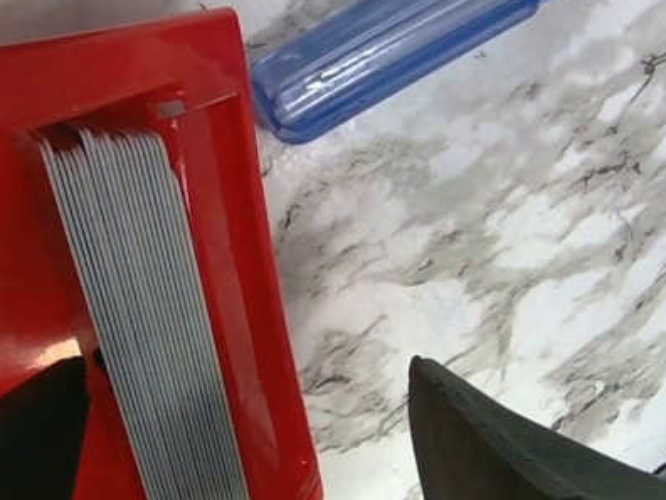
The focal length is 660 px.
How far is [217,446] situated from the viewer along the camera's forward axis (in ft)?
0.407

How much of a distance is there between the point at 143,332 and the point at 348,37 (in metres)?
0.080

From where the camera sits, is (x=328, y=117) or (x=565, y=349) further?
(x=565, y=349)

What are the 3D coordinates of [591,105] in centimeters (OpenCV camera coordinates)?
(7.1, -3.9, 19.0)

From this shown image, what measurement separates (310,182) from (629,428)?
152 mm

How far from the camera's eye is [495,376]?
8.33 inches

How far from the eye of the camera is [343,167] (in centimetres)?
17.3

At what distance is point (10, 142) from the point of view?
0.145m

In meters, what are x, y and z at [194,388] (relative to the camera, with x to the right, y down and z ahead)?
(-0.026, 0.025, 0.119)

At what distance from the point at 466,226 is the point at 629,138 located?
0.054 meters

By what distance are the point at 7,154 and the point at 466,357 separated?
0.141 metres

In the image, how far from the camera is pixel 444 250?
191 mm

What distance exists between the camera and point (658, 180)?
206 millimetres

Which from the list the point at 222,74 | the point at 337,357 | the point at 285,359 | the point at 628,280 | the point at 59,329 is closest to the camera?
the point at 222,74

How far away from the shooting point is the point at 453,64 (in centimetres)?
17.4

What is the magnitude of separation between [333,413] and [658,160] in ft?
0.398

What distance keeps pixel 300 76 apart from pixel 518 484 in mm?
97

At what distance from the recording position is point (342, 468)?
20.5 centimetres

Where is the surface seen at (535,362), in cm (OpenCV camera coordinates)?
(6.4, 3.6, 21.5)

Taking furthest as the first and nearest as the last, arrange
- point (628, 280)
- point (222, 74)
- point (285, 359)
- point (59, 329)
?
point (628, 280), point (59, 329), point (285, 359), point (222, 74)

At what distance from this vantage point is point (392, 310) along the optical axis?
19.2 centimetres

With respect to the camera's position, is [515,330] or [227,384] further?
[515,330]

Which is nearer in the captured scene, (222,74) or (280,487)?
(222,74)
